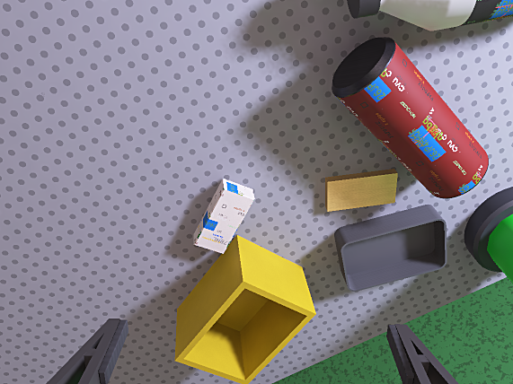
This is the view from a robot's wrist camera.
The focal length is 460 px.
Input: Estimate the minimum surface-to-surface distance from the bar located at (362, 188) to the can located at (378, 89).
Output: 13 millimeters
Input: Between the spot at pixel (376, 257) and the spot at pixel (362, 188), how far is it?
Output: 86 millimeters
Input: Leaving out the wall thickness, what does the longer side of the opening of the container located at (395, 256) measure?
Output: 92 millimeters
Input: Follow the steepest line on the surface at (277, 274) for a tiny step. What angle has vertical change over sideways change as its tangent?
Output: 90°
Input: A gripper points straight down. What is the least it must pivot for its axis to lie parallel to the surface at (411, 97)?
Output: 69°
